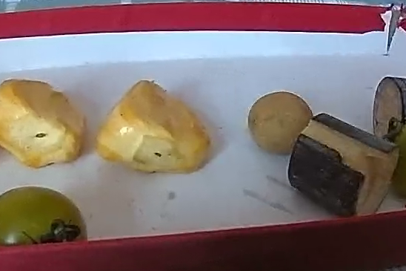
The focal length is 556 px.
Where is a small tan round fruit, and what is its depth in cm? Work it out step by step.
Location: (279, 113)
Edge pixels: (259, 146), (293, 92)
Apparent size = √((293 - 259)² + (146 - 92)²) = 64 px
Physical size ≈ 2.9 cm
Distance = focal length · physical size / apparent size = 556 · 2.9 / 64 = 25.2 cm
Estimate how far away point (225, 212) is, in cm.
22.0
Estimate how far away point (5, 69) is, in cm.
30.0
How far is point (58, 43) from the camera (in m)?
0.305
